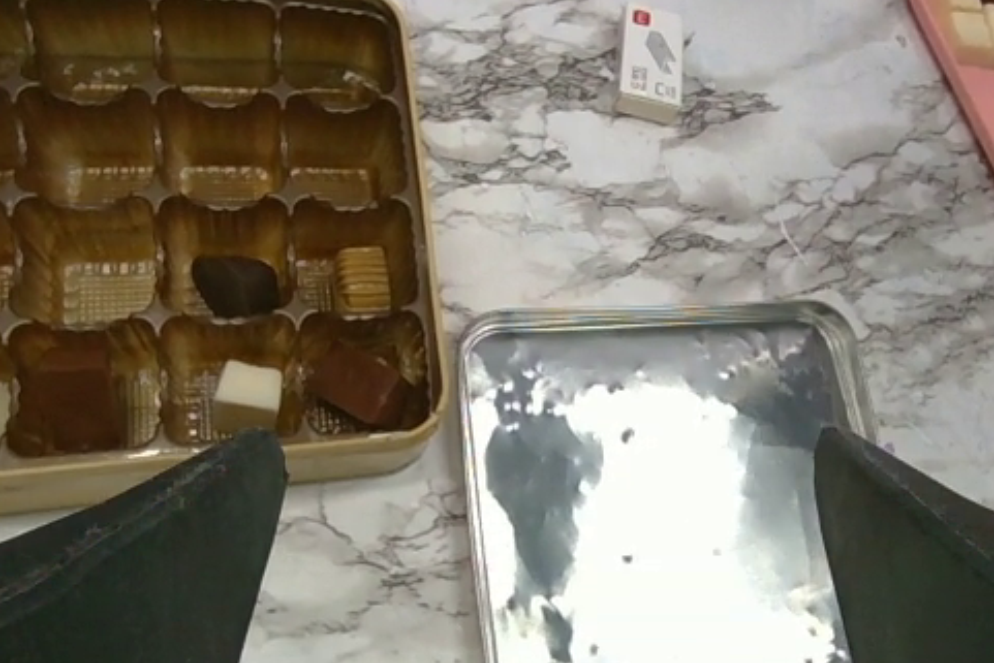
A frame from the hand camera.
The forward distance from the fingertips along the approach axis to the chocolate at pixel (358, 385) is 109 millimeters.
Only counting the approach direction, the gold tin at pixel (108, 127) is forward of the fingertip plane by 183 millimeters.
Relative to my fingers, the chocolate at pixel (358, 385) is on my left.
